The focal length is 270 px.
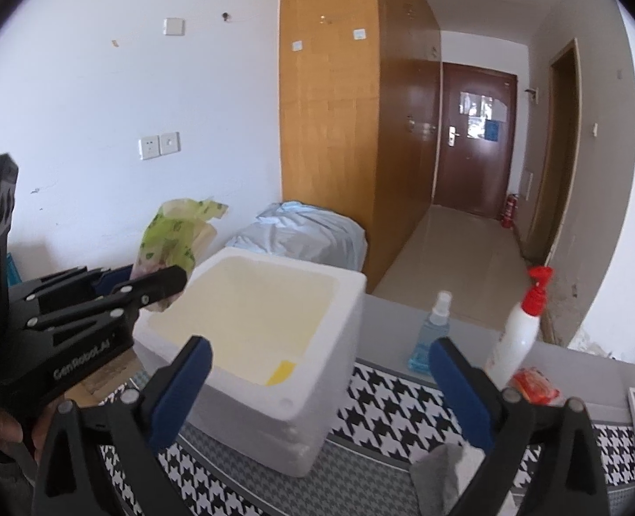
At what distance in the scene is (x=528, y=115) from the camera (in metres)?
2.23

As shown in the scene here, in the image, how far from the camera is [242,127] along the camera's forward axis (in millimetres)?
1195

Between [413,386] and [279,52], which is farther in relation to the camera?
[279,52]

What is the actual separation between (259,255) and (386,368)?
232mm

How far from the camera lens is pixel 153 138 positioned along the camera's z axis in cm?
82.5

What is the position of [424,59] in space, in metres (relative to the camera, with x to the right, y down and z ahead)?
(0.946, -1.766, 1.766)

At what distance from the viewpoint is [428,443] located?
0.24 meters

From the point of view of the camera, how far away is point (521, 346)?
0.22 metres

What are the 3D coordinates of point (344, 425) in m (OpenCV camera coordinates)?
(0.032, 0.200, 0.275)

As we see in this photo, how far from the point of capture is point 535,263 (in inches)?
80.48

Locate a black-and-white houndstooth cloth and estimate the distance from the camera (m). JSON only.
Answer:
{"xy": [389, 403], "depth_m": 0.299}

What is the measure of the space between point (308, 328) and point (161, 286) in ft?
0.62

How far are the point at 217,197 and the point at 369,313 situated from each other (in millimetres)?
1013

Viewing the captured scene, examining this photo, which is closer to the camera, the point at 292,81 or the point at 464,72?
the point at 292,81

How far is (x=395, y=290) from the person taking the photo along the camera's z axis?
1787mm

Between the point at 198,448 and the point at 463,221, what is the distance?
3400 mm

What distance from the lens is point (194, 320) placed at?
26.1 cm

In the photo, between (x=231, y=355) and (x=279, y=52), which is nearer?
(x=231, y=355)
